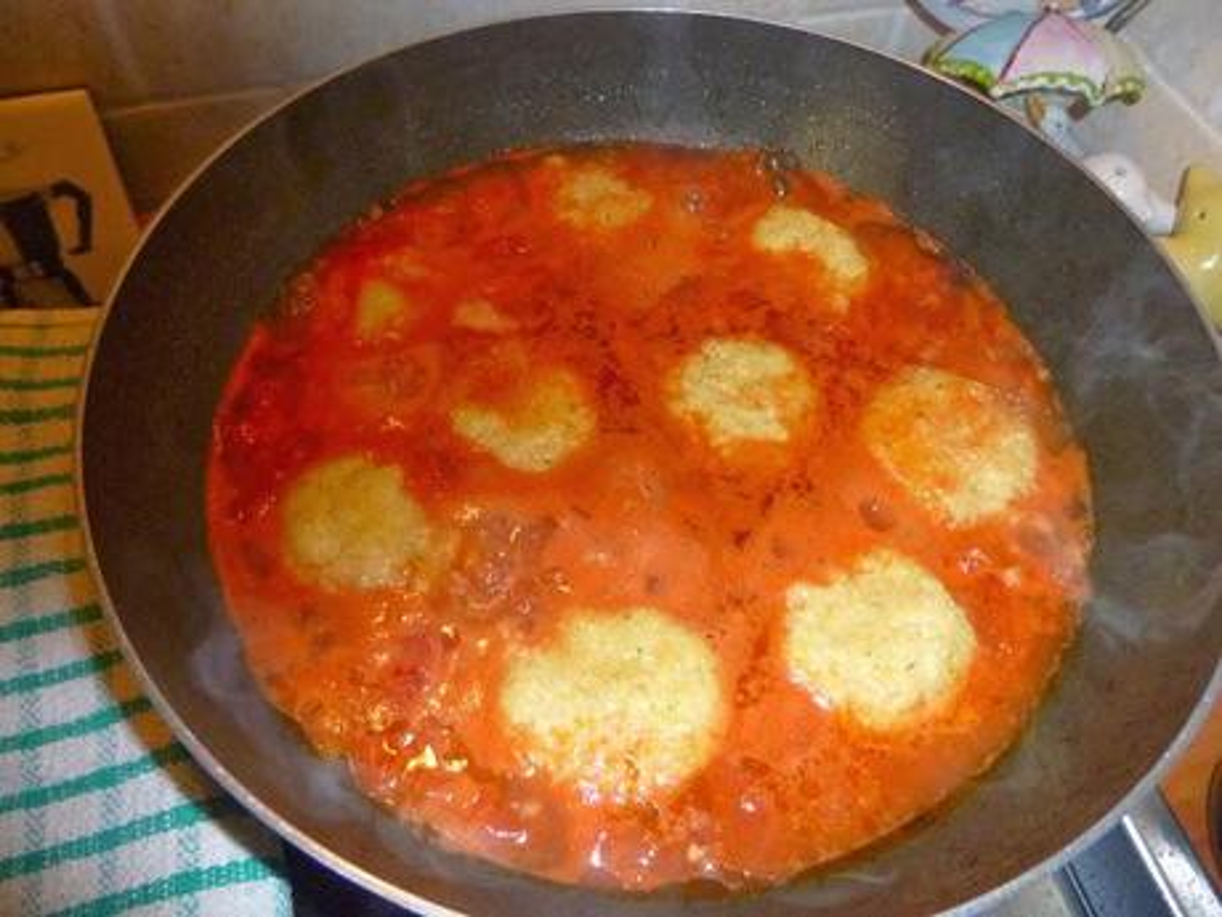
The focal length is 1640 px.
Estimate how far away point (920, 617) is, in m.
0.45
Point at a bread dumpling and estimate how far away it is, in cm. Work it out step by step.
Pixel: (617, 703)
Endpoints: (500, 700), (723, 703)
Span in pixels = √((723 − 500)² + (703 − 700)²) = 223 px
Real span ≈ 5.8 cm
Depth = focal length × real span ÷ span in pixels = 1640 × 5.8 ÷ 223 = 42.7 cm
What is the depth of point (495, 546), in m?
0.45
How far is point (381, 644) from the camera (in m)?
0.43
